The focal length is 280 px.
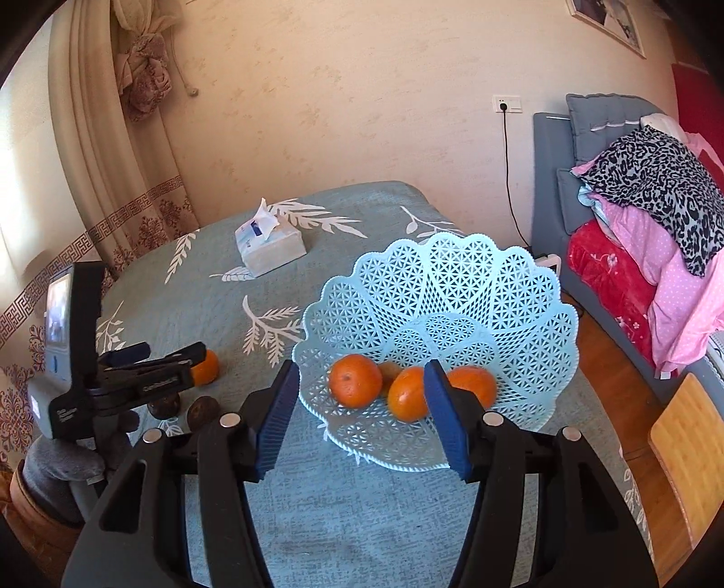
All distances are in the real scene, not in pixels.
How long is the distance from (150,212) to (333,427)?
941mm

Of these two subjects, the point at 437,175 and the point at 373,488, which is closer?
the point at 373,488

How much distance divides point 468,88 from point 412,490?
1.40m

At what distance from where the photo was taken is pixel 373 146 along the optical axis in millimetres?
1058

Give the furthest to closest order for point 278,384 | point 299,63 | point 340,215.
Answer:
point 299,63
point 340,215
point 278,384

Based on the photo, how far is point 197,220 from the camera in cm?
110.9

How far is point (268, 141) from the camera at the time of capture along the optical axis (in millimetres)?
980

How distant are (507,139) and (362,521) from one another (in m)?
1.50

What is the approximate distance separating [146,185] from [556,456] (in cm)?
106.8

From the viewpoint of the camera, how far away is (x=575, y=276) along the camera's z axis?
1075 mm

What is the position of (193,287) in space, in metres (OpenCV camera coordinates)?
(-0.282, -0.016, 0.417)

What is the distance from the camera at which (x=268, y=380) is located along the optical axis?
25.2cm

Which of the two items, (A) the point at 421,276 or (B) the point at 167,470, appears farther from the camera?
(A) the point at 421,276

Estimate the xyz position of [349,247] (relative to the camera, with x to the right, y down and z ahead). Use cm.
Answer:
(-1.3, -7.4, 41.0)

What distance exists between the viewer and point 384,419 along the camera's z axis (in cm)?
19.1

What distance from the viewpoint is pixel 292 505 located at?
0.508 feet

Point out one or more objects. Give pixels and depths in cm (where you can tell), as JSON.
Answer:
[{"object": "light blue lattice basket", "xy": [452, 290], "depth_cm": 26.6}, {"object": "loose orange fruit", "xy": [206, 367]}, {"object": "wooden board", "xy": [687, 452]}]

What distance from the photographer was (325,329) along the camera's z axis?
0.804 ft
